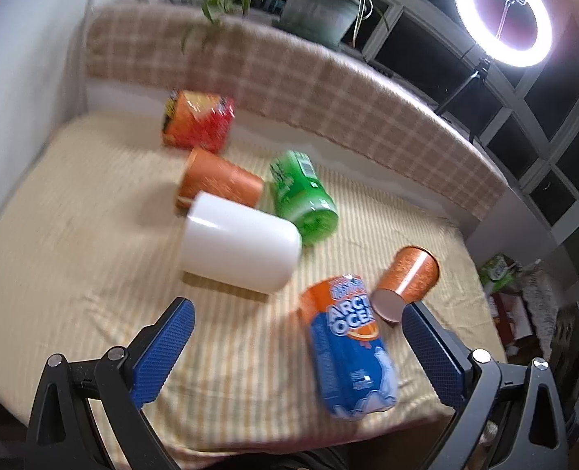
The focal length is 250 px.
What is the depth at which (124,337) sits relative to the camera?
0.164 m

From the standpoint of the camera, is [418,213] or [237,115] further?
[418,213]

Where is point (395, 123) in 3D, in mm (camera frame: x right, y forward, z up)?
(178, 368, 188)

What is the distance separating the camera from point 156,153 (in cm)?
30.8

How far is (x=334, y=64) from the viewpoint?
0.300 metres

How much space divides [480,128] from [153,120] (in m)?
1.637

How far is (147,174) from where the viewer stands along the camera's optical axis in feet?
0.916

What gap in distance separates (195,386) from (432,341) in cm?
17.8

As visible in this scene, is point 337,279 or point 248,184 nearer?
point 337,279

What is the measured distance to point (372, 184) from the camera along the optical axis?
477 mm

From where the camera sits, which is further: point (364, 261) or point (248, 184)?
point (364, 261)

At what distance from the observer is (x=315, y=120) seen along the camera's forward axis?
1.219 ft

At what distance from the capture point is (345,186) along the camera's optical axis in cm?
44.0

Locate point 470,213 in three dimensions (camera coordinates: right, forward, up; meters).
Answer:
(0.470, 0.528, 0.054)

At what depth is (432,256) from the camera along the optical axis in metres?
0.285

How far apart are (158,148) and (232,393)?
327mm

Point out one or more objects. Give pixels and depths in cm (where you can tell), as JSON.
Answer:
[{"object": "green cup", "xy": [303, 197], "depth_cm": 27.6}, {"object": "potted plant", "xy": [315, 5]}, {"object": "white wall", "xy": [17, 94]}, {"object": "white cup", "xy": [237, 250], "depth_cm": 19.7}, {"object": "red cup", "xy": [221, 180], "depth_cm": 24.5}, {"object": "ring light", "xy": [503, 17]}]

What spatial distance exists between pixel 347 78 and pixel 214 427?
0.445 m
